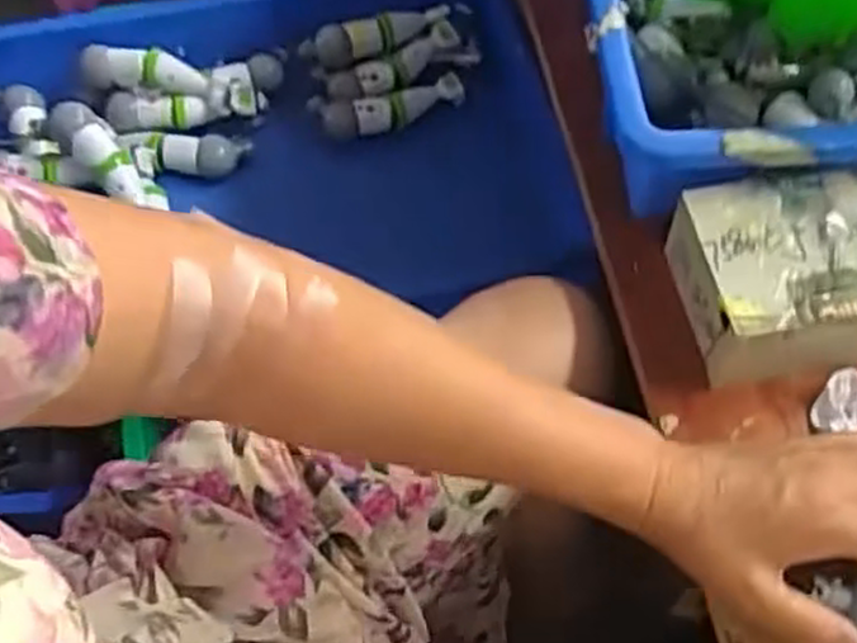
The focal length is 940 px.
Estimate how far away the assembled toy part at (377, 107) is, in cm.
84.6
